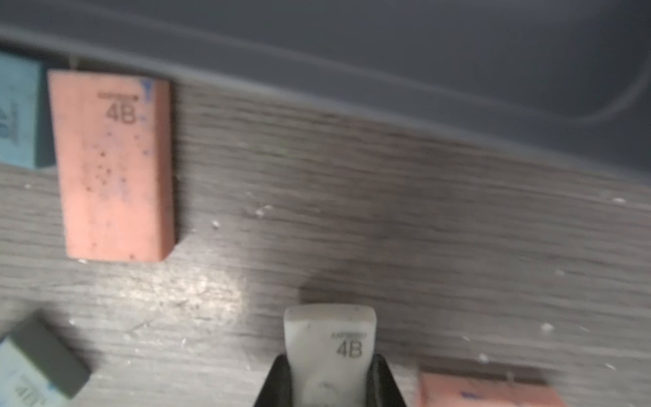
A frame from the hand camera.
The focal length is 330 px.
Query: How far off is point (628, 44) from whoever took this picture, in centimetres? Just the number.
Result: 8
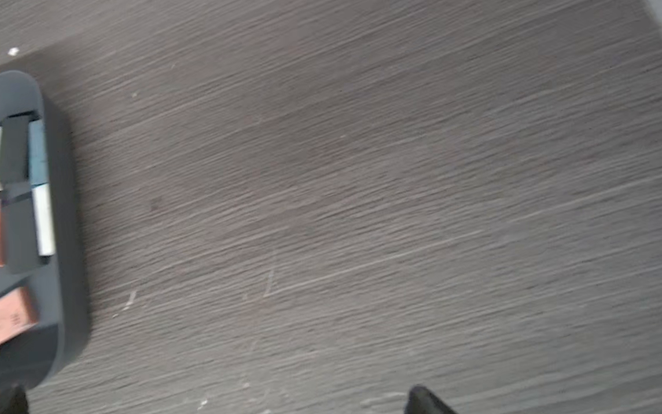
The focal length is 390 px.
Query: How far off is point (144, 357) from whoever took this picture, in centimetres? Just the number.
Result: 23
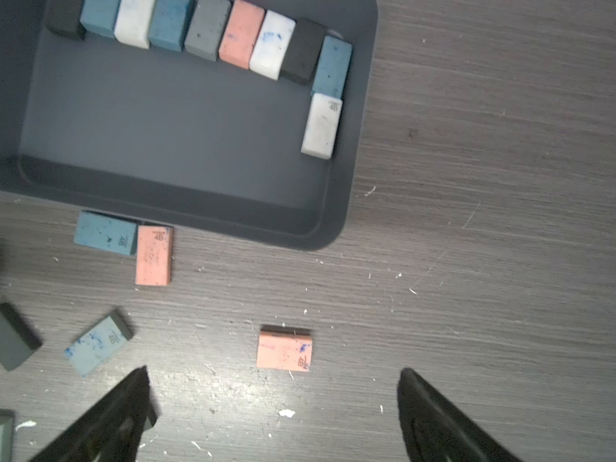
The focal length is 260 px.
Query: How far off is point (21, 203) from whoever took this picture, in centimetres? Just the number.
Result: 19
